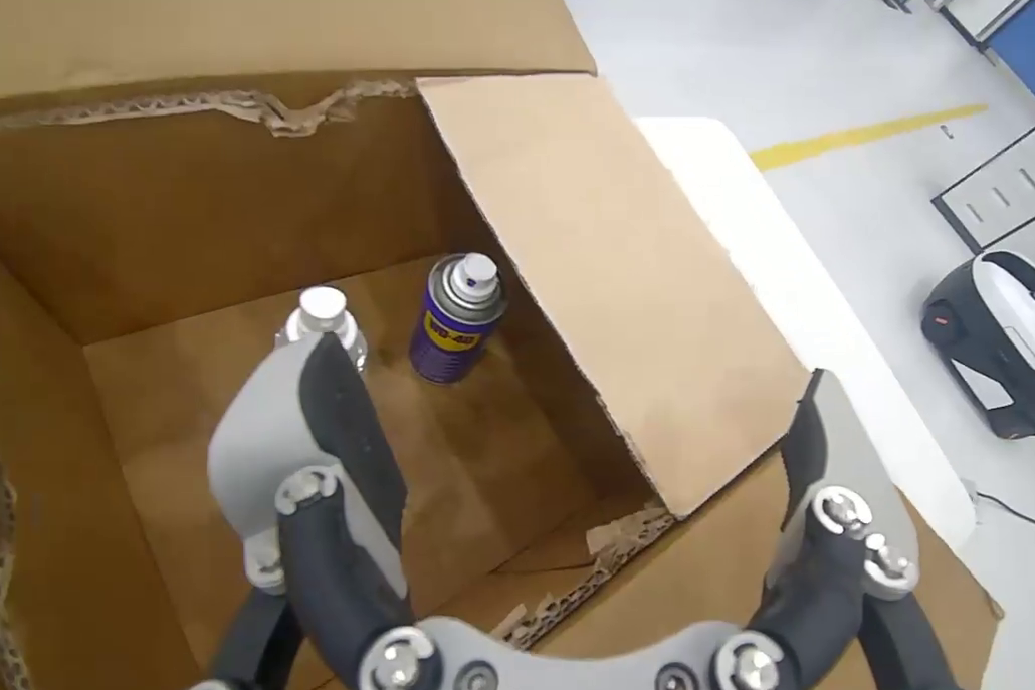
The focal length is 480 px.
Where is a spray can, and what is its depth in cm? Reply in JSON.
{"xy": [462, 313], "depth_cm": 25.7}
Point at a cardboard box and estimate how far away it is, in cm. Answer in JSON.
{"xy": [207, 84], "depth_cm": 18.1}
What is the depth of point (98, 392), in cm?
24.4
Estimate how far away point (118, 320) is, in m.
0.255
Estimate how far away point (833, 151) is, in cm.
215.3
